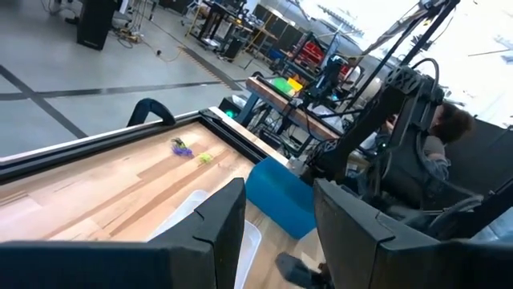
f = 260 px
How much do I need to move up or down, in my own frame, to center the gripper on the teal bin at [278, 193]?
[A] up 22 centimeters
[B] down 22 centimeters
[B] down 22 centimeters
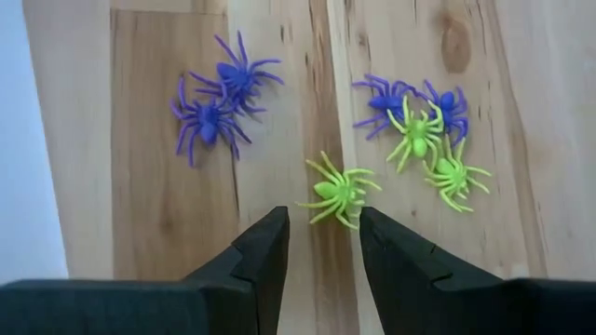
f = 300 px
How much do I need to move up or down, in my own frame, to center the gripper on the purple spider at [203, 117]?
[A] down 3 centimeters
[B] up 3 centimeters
[B] up 3 centimeters
